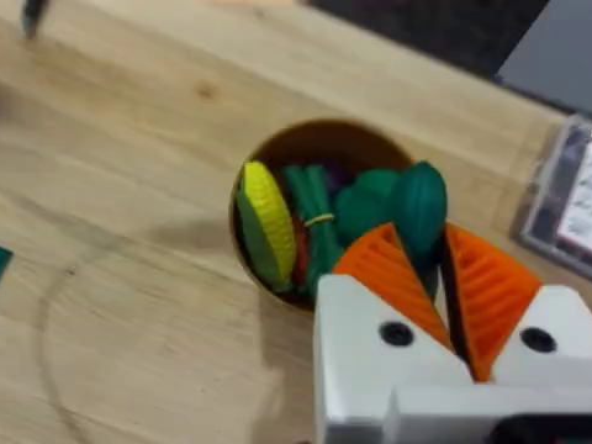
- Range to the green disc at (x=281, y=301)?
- I can't answer that: there isn't a green disc in the photo.
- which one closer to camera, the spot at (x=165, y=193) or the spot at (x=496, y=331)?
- The spot at (x=496, y=331) is nearer the lens.
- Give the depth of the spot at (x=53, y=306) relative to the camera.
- 36 cm.
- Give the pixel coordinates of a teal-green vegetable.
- (x=422, y=206)
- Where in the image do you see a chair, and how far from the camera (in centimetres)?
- This image doesn't seem to have a chair in it.
